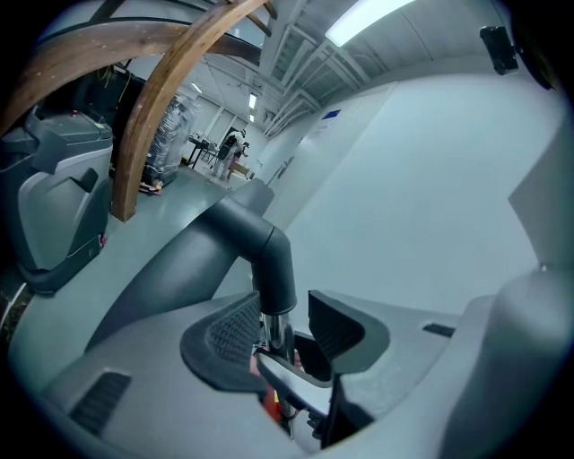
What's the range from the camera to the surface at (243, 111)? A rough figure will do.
399cm
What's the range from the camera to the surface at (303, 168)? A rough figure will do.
126cm
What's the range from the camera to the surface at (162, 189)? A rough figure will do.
133cm
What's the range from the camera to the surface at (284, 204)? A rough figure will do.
126cm
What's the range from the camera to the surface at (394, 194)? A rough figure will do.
48cm
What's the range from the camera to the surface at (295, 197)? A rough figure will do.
114cm
